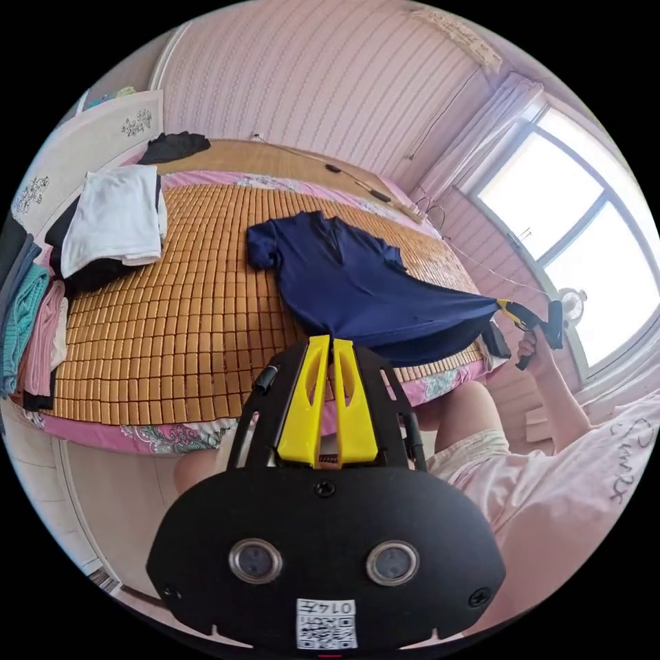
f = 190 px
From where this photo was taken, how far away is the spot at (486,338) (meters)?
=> 0.638m
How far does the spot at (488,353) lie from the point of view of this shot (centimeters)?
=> 62.8cm
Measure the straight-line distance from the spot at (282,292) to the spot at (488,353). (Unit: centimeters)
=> 78.4cm
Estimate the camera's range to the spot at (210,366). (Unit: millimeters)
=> 290mm
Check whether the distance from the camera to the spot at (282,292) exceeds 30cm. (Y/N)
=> Y
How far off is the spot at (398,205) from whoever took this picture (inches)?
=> 44.3in
